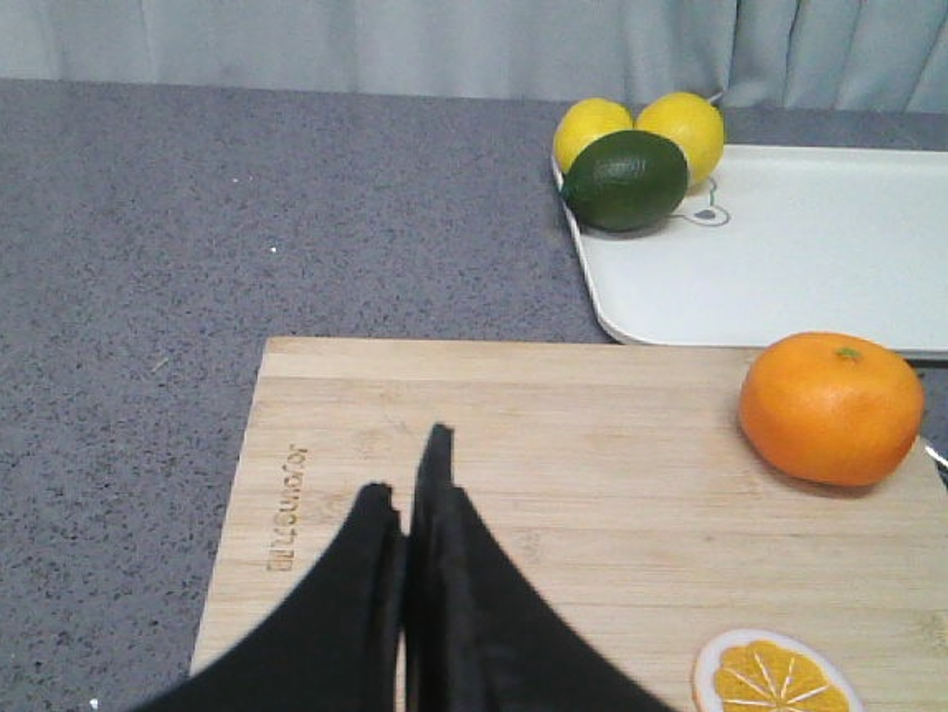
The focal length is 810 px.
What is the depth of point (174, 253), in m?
0.526
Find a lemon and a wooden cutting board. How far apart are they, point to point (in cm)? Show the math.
Lemon: at (681, 116), depth ≈ 58.2 cm
Wooden cutting board: at (608, 469), depth ≈ 37.3 cm
Offset across the image ≈ 24.6 cm
Depth offset = 58.2 − 37.3 = 20.9 cm
Total distance = √(offset across the image² + depth offset²) = √(24.6² + 20.9²) = 32.3 cm
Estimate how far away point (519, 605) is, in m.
0.086
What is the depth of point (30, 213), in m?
0.557
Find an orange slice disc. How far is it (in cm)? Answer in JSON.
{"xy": [770, 694], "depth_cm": 28.7}
